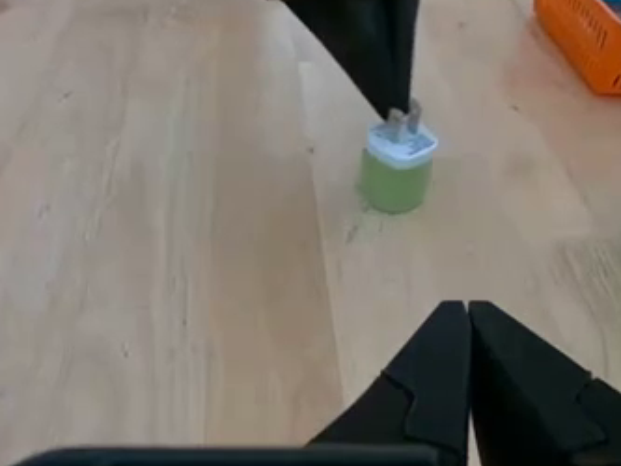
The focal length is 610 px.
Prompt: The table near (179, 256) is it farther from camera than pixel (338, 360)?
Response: yes

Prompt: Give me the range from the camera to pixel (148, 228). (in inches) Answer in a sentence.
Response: The depth at pixel (148, 228) is 11.0 inches.

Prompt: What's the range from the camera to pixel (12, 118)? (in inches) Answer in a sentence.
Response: Pixel (12, 118) sits 13.1 inches from the camera.

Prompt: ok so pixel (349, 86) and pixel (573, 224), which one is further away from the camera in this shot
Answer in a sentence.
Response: Depth comparison of pixel (349, 86) and pixel (573, 224): the farther is pixel (349, 86).

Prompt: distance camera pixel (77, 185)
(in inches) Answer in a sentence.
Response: The photo places pixel (77, 185) at a depth of 11.7 inches.

